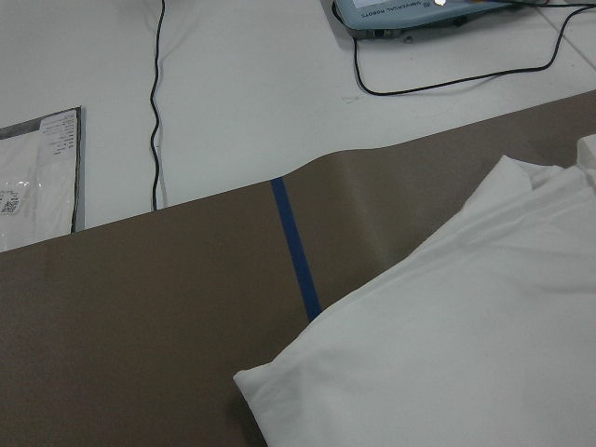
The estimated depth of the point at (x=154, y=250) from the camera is 33 centimetres.
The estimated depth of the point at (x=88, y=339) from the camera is 30 centimetres.
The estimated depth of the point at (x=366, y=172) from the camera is 35 centimetres.
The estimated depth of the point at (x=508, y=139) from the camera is 35 centimetres.
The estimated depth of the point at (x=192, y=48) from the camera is 63 centimetres.
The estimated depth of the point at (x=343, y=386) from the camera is 26 centimetres.
